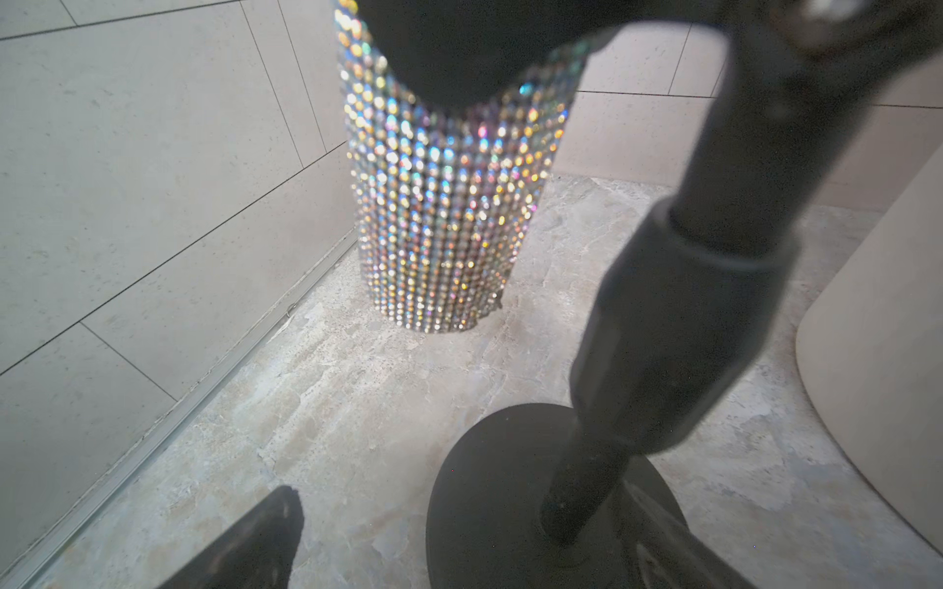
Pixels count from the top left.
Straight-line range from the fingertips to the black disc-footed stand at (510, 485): 65 mm.
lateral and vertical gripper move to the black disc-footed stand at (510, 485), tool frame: 24 mm right, 47 mm down.
